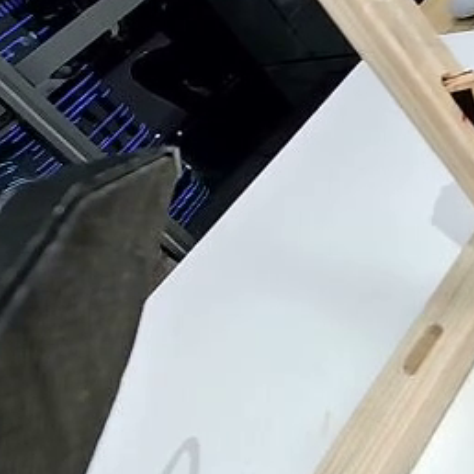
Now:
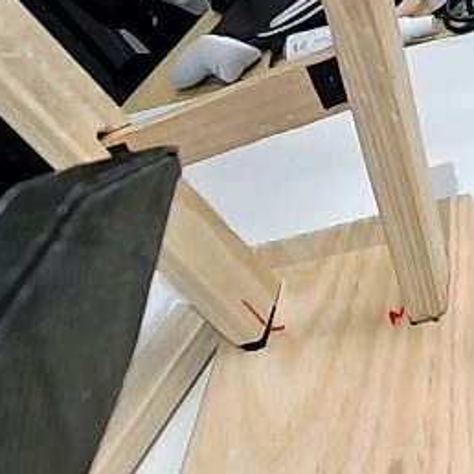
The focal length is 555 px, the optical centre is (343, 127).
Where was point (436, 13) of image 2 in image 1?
out of view
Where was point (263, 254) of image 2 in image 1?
out of view
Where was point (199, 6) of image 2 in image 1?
out of view
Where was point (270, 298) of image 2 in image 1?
out of view
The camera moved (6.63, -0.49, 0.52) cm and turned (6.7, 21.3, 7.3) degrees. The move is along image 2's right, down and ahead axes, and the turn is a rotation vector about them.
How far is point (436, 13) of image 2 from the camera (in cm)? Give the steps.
In image 1: out of view, so can't triangulate
Estimated depth ≈ 46.6 cm
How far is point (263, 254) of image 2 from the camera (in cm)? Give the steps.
In image 1: out of view, so can't triangulate
Estimated depth ≈ 31.7 cm
